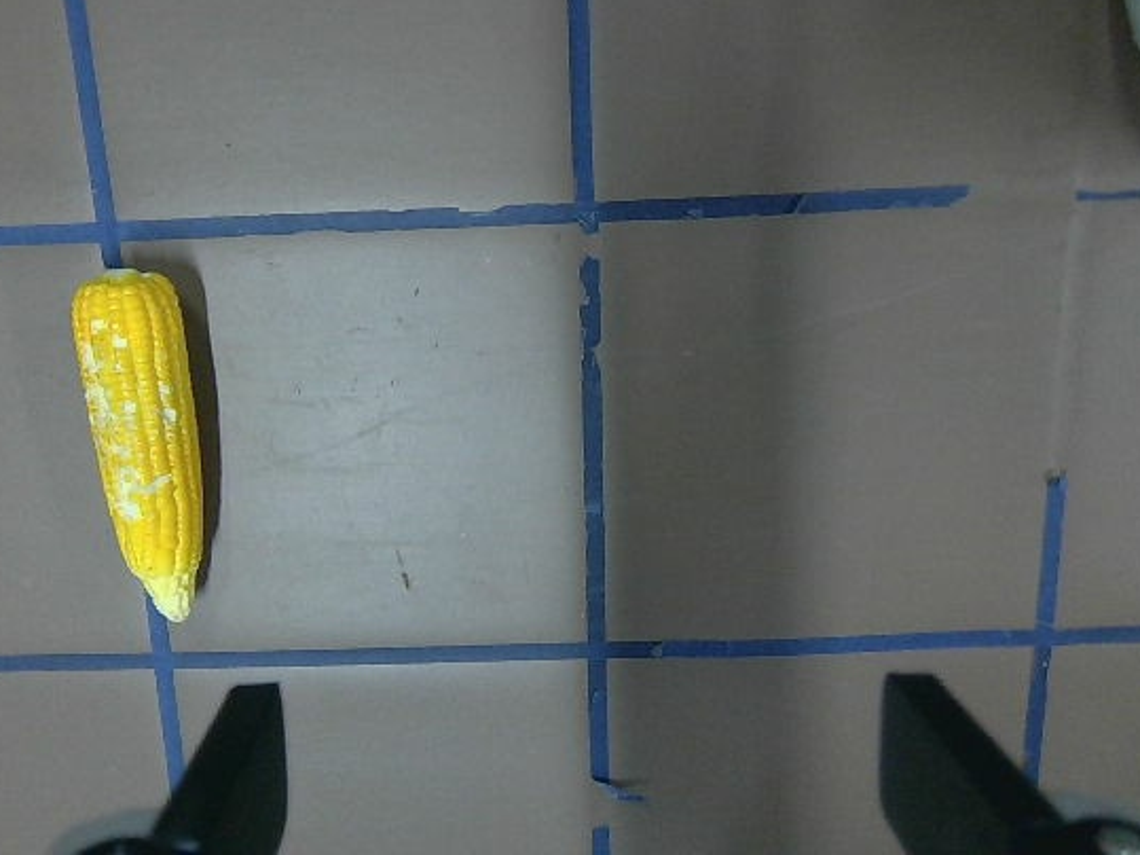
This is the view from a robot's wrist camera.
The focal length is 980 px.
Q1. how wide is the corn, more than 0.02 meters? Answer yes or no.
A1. Yes

